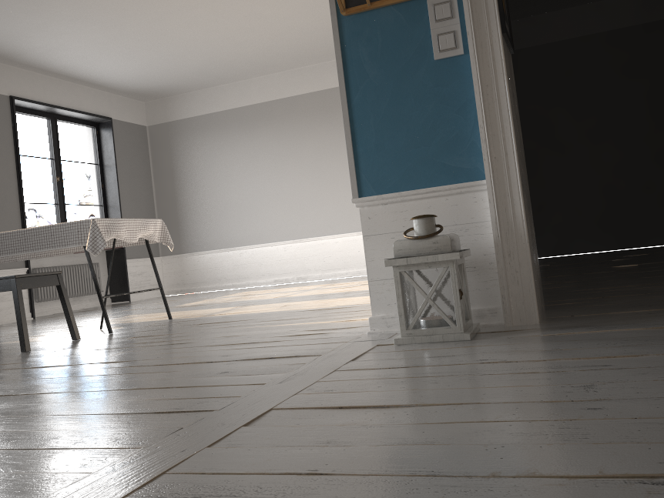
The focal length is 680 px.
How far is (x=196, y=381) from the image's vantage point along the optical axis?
89.7 inches

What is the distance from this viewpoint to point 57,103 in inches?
339

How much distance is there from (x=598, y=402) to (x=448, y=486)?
0.54m

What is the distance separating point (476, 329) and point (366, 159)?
0.87 m

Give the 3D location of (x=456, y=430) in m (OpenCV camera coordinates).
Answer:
(0.25, 0.36, 1.37)

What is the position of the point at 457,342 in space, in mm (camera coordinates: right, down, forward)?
(456, 336, 2491)

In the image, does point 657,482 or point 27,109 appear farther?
point 27,109

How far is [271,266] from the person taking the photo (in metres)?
9.76

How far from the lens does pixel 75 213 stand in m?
53.4

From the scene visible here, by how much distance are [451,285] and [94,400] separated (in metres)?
1.29

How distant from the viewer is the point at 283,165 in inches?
379

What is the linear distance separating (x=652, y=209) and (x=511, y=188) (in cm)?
612

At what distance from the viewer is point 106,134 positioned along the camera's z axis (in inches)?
377

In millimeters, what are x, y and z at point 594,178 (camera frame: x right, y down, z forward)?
(3165, -858, 8239)

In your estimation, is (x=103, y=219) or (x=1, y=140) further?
(x=1, y=140)

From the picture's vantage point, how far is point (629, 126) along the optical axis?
8080mm

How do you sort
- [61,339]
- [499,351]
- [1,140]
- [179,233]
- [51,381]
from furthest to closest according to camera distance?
[179,233] → [1,140] → [61,339] → [51,381] → [499,351]

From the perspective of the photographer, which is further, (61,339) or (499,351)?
(61,339)

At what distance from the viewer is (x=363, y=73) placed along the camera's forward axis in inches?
116

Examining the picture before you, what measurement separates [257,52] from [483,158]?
6397 millimetres

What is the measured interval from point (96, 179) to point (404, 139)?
25.0ft

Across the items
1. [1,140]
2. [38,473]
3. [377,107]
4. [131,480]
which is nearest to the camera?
[131,480]

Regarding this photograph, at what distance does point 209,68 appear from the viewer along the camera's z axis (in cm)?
902
